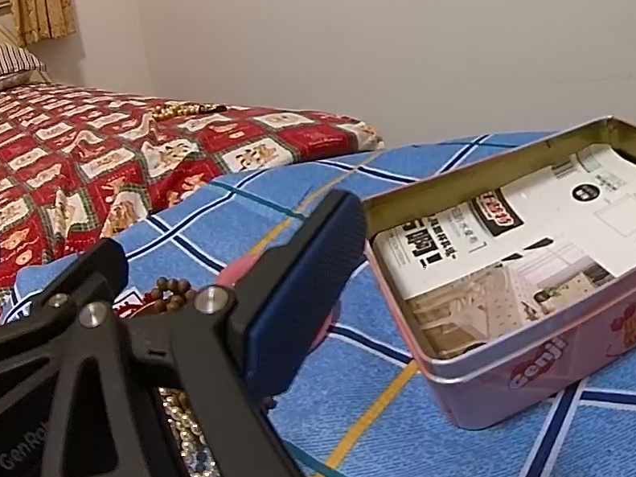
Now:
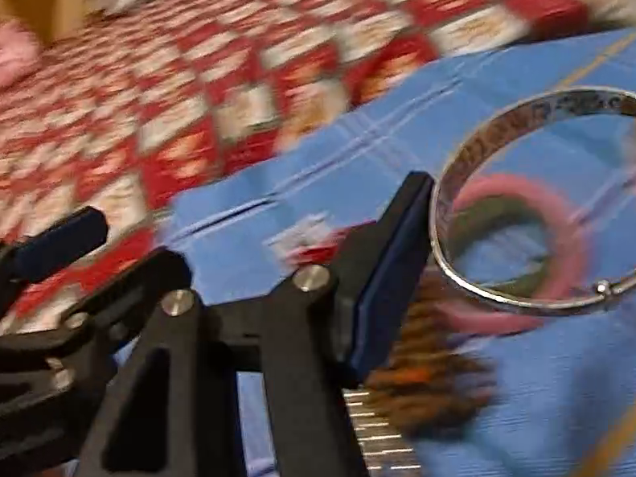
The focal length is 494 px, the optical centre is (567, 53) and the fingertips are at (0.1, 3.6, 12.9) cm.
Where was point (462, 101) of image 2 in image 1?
[243, 205]
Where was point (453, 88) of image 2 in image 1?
[235, 195]
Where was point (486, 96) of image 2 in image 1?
[260, 201]
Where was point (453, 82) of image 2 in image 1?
[236, 191]
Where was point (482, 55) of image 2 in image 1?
[257, 172]
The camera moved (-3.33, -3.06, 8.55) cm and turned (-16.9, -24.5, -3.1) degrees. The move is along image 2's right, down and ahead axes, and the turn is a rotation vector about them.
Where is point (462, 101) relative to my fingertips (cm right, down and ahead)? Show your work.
In image 1: (243, 205)
Lens distortion: too large to triangulate
Estimated depth ≈ 32.3 cm
Right of the camera = (x - centre x) · depth / focal length = (462 - 567) · 32.3 / 494 = -6.9 cm
Down from the camera = (y - centre y) · depth / focal length = (101 - 53) · 32.3 / 494 = 3.1 cm
From the fingertips = (right, down, depth) - fingertips = (-6.9, 3.1, 32.3) - (0.1, 3.6, 12.9) = (-7.0, -0.5, 19.4) cm
If I closed now, would that point be between the fingertips? no
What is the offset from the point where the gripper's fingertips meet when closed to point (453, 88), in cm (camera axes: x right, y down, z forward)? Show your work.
In image 1: (235, 195)
Lens distortion: too large to triangulate
Estimated depth ≈ 34.0 cm
Right of the camera ≈ -8.0 cm
Down from the camera ≈ 2.4 cm
From the fingertips = (right, down, depth) - fingertips = (-8.0, 2.4, 34.0) - (0.1, 3.6, 12.9) = (-8.1, -1.2, 21.1) cm
If I closed now, would that point be between the fingertips? no
